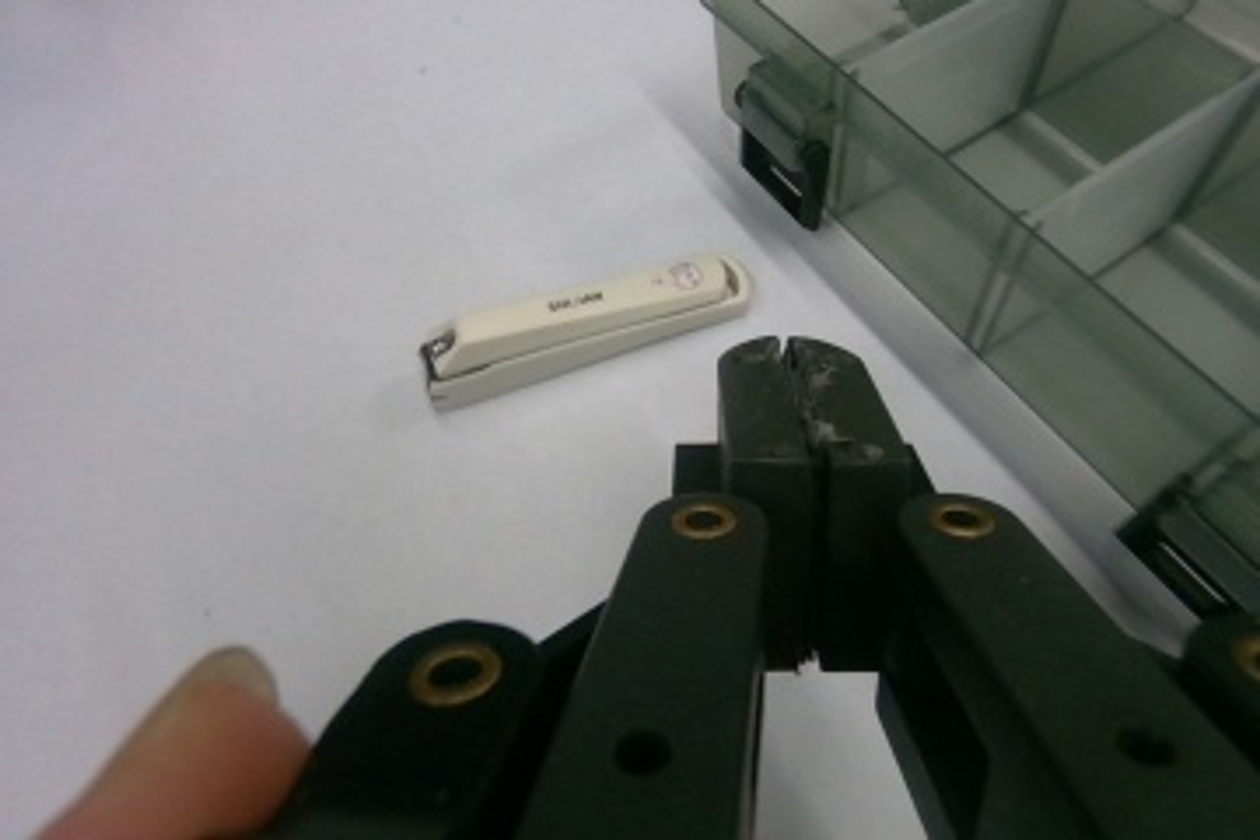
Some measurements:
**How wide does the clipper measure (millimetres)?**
16 millimeters

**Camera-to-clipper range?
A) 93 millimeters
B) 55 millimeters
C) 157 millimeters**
C) 157 millimeters

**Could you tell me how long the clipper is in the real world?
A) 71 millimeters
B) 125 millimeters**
A) 71 millimeters

